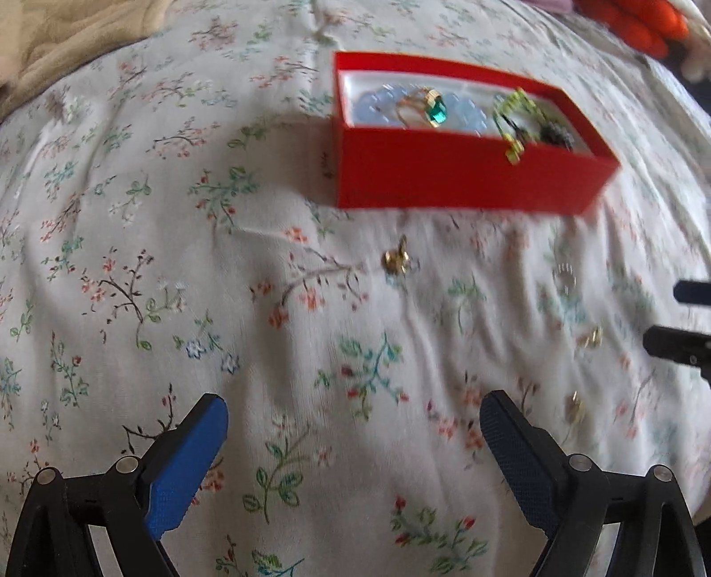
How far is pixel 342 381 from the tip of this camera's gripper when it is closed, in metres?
0.009

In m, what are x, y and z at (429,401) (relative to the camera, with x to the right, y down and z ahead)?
(0.034, 0.047, 0.142)

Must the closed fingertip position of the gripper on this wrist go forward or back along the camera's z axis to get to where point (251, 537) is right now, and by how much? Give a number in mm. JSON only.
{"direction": "back", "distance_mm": 25}

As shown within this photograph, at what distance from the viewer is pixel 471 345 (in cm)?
15.5

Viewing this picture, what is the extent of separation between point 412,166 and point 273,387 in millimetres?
125

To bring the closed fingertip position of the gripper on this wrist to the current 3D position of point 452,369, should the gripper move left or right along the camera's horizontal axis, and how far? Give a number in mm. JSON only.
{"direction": "right", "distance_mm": 47}

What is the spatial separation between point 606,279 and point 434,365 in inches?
5.81

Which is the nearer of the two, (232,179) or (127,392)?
(127,392)

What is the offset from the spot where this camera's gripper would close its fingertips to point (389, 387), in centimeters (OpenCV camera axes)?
(1.5, 0.5, 1.0)

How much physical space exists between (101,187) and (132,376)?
0.510ft

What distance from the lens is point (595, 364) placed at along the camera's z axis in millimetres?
152

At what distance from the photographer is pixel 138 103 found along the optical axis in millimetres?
217

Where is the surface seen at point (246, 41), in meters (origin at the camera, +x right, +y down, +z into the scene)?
(-0.121, -0.285, 0.260)

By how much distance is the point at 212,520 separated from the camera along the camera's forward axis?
0.108 meters

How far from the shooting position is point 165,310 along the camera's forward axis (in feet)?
0.476

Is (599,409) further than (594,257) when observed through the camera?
No

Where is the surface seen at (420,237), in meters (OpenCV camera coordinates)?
(0.036, -0.034, 0.177)

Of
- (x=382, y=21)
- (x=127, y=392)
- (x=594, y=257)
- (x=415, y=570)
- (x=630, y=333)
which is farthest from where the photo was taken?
(x=382, y=21)

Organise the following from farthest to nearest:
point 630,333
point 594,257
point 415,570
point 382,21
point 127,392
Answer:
1. point 382,21
2. point 594,257
3. point 630,333
4. point 127,392
5. point 415,570

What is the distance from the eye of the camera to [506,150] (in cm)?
14.2

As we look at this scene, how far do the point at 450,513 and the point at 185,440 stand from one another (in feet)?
0.371

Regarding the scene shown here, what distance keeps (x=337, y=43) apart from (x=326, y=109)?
0.417 feet

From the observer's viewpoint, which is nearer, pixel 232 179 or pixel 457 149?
pixel 457 149

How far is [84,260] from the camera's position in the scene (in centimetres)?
15.7

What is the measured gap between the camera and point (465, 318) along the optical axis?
160 millimetres

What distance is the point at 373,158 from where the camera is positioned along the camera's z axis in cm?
14.7

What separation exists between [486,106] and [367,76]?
0.083 meters
